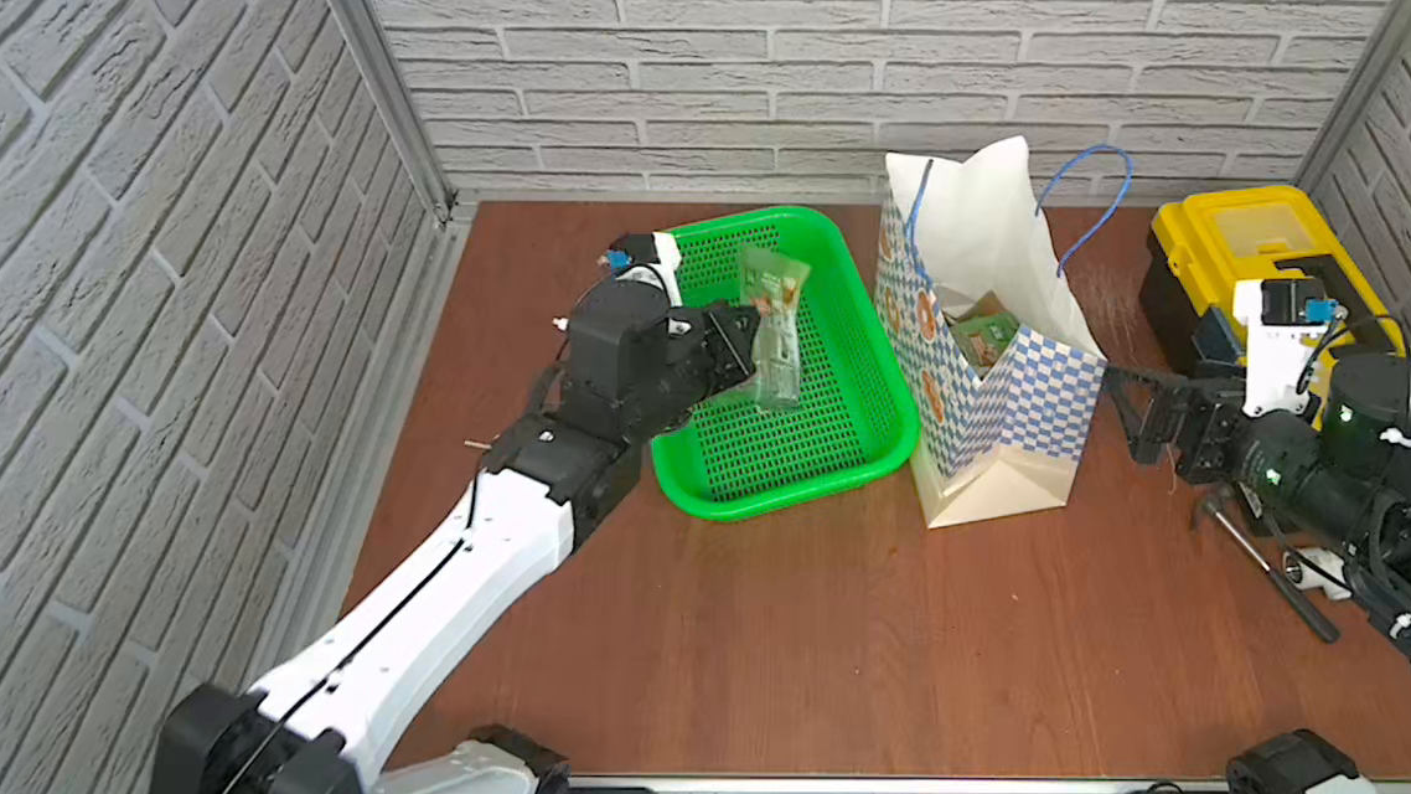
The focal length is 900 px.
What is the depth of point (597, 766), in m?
0.800
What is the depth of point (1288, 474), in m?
0.564
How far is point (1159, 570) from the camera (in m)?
0.918
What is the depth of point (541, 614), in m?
0.879
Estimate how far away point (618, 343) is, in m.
0.578
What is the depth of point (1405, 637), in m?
0.469
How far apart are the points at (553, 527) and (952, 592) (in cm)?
48.3
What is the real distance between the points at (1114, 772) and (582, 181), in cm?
94.0
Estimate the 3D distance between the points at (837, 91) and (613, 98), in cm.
28.4
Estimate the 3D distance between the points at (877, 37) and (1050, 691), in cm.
73.3
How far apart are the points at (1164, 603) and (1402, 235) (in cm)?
53.1
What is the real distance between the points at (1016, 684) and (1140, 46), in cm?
73.1
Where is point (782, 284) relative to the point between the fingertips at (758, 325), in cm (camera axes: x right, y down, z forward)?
1.9, -3.7, 7.8
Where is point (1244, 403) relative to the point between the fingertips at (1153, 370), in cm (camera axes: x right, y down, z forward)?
2.1, 1.2, -10.4
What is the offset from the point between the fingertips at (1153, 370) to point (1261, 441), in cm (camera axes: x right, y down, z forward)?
2.9, 3.5, -11.2
